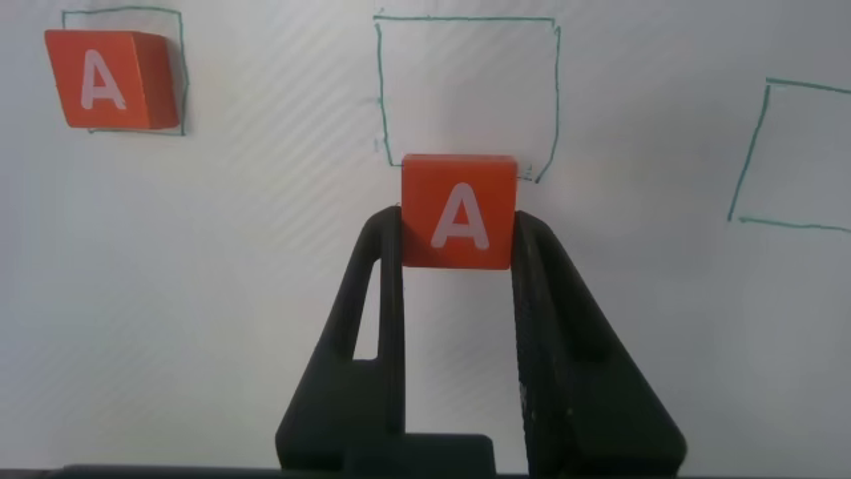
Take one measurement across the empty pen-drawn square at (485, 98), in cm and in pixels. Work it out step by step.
Real span ≈ 5.8 cm
Edges: (379, 97), (556, 99)
Span in pixels = √((556 − 379)² + (99 − 97)²) = 177 px
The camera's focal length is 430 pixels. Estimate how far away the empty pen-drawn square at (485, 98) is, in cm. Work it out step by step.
Depth = focal length × real span ÷ span in pixels = 430 × 5.8 ÷ 177 = 14.1 cm
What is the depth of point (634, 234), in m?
0.152
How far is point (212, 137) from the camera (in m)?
0.154
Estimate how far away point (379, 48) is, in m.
0.139
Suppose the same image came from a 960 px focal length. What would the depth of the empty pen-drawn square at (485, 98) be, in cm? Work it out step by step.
Depth = focal length × real span ÷ span in pixels = 960 × 5.8 ÷ 177 = 31.5 cm
